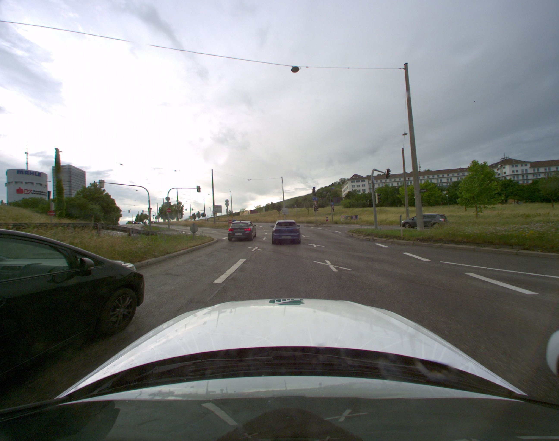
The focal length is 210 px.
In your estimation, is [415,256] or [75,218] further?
[75,218]

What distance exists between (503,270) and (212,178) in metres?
44.6

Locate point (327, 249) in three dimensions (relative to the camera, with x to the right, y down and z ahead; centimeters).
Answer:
(219, 146, 1027)

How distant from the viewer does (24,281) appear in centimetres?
198

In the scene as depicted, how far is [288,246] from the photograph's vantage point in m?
11.6

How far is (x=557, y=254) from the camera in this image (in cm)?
718

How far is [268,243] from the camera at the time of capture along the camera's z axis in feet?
42.8

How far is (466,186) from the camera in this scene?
1055 inches

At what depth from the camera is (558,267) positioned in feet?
19.6

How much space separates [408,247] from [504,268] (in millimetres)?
3834

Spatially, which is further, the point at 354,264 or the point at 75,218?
the point at 75,218

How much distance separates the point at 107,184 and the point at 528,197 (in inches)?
3553

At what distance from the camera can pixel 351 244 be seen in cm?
1158

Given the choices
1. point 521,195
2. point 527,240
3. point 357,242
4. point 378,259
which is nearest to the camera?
point 378,259

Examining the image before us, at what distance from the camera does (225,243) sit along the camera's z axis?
14095 mm

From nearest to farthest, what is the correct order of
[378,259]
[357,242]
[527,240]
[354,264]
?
1. [354,264]
2. [378,259]
3. [527,240]
4. [357,242]

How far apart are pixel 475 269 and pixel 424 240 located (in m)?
5.28

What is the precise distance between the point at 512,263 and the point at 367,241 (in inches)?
259

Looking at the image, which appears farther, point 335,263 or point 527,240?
point 527,240

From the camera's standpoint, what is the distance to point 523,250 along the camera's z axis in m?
7.88

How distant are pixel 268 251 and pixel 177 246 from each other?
492cm

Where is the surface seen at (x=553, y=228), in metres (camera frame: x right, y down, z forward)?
(10.67, 0.36, 8.25)

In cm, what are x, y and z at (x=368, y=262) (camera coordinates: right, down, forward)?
(288, 145, 710)
